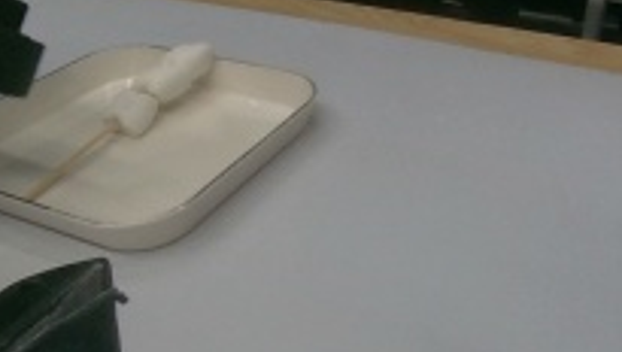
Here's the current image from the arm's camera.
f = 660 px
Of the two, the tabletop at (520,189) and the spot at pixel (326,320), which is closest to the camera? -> The spot at pixel (326,320)
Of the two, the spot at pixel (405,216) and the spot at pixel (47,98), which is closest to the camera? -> The spot at pixel (405,216)
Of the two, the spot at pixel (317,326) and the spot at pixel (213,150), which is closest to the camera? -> The spot at pixel (317,326)
